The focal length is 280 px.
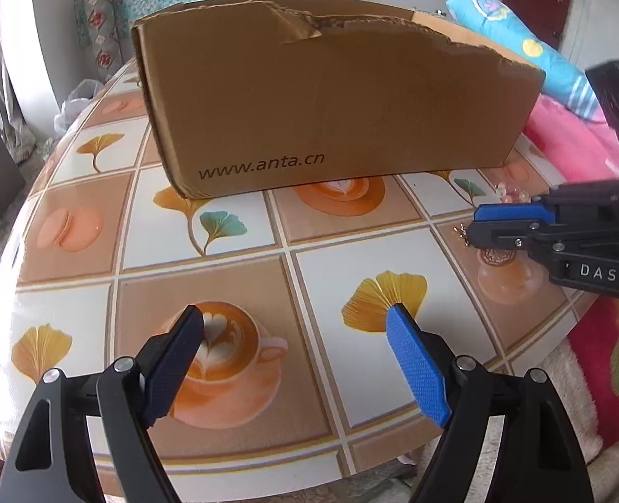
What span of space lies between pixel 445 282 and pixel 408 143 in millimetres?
93

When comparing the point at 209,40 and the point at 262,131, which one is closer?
the point at 209,40

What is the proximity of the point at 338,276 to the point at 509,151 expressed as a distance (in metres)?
0.219

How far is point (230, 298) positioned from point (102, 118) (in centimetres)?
28.0

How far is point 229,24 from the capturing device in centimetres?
8.4

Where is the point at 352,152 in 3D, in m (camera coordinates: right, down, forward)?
(0.027, -0.061, 0.164)

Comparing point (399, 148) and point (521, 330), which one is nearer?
point (521, 330)

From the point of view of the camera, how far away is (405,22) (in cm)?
9.8

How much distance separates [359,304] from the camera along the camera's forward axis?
13.4cm

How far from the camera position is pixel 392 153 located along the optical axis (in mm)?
173

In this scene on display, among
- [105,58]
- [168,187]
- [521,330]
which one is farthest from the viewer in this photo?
[105,58]

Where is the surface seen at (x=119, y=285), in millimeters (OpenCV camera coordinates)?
(-100, 20, 124)

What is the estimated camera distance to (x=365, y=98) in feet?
0.434

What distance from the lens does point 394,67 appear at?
0.391 ft

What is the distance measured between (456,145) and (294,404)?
20.2 cm

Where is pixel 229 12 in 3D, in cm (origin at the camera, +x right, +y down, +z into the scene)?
(-3.1, -9.7, 8.0)

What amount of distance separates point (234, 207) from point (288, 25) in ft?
0.353

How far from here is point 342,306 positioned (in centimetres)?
13.3

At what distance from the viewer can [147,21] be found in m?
0.070

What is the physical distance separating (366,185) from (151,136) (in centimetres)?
19.0

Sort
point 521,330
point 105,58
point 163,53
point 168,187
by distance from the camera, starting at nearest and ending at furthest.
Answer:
point 163,53, point 521,330, point 168,187, point 105,58

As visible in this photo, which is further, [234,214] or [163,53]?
[234,214]

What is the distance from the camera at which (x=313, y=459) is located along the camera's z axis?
90mm
